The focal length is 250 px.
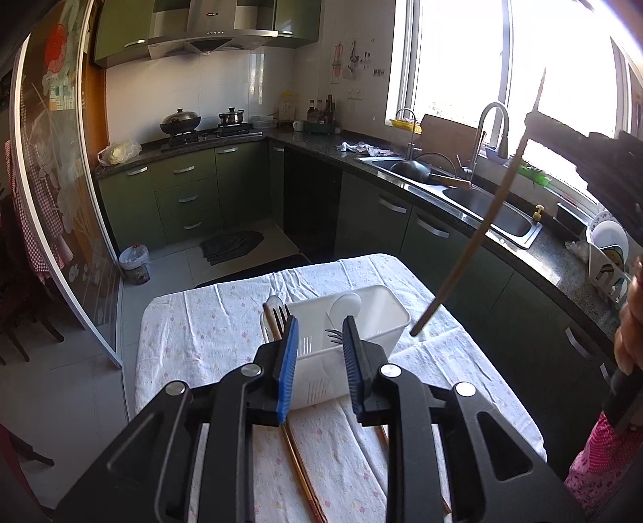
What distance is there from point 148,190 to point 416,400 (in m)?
1.823

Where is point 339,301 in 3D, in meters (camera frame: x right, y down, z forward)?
(0.020, 0.039, 0.251)

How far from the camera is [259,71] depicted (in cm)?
168.5

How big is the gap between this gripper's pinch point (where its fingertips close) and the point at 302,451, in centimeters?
23.6

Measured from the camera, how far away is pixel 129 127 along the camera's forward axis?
52.66 inches

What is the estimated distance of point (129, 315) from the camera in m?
1.194

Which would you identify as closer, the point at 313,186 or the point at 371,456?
the point at 371,456

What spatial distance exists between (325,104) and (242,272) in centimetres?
143.7

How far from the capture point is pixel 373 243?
1023 millimetres

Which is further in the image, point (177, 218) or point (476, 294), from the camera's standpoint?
point (177, 218)

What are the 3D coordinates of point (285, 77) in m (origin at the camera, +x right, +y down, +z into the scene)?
(-0.320, -1.758, 1.841)

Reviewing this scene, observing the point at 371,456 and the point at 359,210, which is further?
the point at 359,210

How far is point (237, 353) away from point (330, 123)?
1.800 metres

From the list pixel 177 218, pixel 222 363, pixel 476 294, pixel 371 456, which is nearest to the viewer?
pixel 371 456

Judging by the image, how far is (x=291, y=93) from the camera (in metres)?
1.908

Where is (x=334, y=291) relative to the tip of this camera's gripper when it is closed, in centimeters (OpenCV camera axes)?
(3.0, 2.0, 36.2)

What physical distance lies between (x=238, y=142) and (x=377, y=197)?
3.809 feet

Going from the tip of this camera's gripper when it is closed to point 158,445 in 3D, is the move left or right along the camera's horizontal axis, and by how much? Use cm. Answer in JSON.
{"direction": "left", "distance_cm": 4.3}

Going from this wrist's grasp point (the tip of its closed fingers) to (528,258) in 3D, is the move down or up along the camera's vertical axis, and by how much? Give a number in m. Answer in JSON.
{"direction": "up", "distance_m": 0.050}

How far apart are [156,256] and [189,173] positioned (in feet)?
2.275

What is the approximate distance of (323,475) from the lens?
22.1cm

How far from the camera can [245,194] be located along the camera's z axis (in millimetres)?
1793

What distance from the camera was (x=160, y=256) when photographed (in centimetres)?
164.9

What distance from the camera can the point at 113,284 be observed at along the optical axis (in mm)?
1199

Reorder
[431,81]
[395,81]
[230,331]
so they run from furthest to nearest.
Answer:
1. [395,81]
2. [431,81]
3. [230,331]

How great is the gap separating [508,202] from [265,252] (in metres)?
1.580

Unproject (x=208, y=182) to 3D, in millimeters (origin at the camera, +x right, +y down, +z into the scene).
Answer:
(-787, -577, 1571)
